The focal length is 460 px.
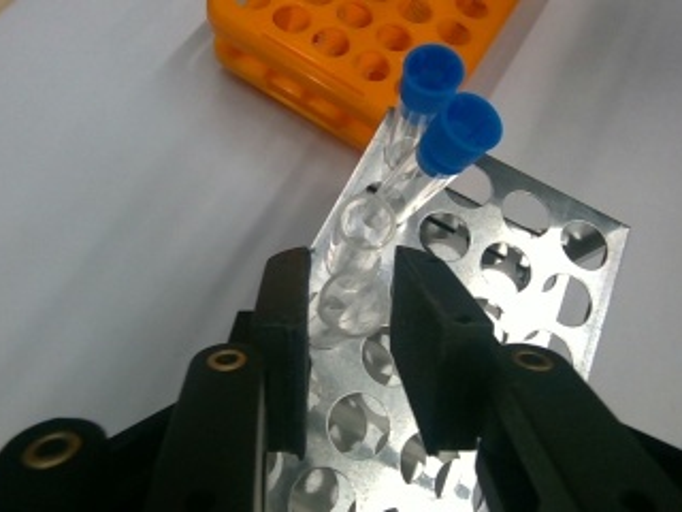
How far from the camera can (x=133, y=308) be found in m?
0.206

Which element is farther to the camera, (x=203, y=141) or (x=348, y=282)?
(x=203, y=141)

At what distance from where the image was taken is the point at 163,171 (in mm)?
231

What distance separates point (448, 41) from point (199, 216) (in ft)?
0.509

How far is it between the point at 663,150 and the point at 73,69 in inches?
13.72

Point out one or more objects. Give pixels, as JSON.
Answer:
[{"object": "clear uncapped tube", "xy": [348, 306]}]

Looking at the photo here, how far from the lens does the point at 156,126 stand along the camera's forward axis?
23.9cm

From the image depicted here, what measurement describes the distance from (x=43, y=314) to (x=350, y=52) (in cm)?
18.4

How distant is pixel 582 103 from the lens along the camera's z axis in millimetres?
296

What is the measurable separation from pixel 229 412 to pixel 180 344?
6.18 inches

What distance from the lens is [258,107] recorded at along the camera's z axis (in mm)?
253

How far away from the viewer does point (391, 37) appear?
0.749ft

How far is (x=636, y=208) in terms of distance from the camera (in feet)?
0.906

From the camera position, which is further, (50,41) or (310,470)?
(50,41)

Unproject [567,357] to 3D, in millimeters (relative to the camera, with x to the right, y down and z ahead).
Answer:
(74, 33, 157)

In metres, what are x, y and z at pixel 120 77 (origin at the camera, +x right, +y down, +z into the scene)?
(-0.121, -0.098, 0.245)

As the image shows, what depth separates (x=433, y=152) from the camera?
120 millimetres

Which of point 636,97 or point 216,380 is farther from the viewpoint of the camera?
point 636,97
